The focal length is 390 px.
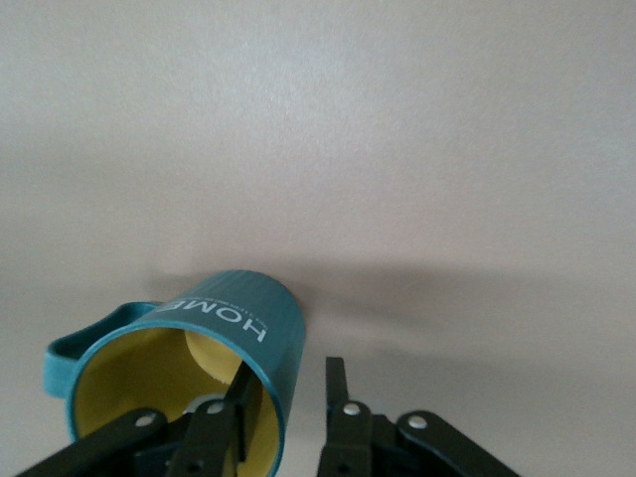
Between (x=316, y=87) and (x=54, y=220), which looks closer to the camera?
(x=316, y=87)

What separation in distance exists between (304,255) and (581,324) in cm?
16.4

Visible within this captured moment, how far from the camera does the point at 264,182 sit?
22.5 centimetres

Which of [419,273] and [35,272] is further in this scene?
[35,272]

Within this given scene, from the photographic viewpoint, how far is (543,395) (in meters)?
0.226

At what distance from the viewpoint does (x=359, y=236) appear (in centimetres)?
22.5

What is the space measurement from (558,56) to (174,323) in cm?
22.8

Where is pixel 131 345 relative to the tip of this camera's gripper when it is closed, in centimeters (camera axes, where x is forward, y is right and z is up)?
(1.5, -7.8, 1.0)

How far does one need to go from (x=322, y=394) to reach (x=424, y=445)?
151mm

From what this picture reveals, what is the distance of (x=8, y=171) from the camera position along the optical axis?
9.28 inches

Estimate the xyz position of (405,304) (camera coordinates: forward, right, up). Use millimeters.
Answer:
(228, 51, -38)

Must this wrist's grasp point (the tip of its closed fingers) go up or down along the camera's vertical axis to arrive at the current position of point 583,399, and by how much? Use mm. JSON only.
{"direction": "down", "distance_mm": 34}

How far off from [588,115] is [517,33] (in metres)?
0.058

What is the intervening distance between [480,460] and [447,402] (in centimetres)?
15.2

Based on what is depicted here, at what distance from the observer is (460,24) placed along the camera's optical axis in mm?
204

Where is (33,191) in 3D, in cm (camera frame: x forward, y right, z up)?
(23.7, -17.9, 3.0)

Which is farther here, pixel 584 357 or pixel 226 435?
pixel 584 357

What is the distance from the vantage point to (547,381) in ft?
0.739

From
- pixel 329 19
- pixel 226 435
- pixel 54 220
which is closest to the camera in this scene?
pixel 226 435

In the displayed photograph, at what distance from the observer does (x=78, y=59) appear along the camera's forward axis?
8.75 inches

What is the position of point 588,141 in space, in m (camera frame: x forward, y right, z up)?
(0.205, 0.144, 0.053)

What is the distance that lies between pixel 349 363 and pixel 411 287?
6.1 cm

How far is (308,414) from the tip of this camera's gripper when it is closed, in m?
0.095

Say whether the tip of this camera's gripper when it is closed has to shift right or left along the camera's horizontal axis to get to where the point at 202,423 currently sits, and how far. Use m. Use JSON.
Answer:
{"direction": "left", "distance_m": 0.023}

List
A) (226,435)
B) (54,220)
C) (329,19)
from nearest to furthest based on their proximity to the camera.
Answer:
(226,435) < (329,19) < (54,220)

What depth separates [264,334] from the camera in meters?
0.159

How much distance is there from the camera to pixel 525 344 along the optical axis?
0.734 feet
